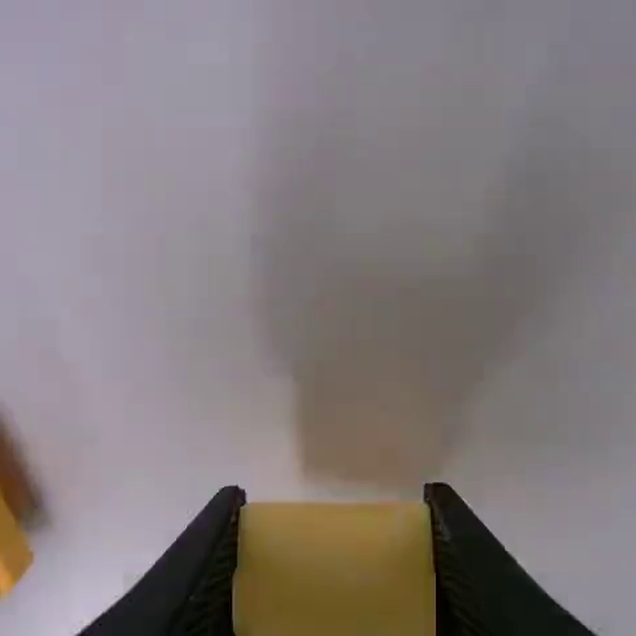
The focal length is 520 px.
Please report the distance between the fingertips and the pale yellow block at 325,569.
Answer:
Around 12 millimetres to the pale yellow block at 325,569.
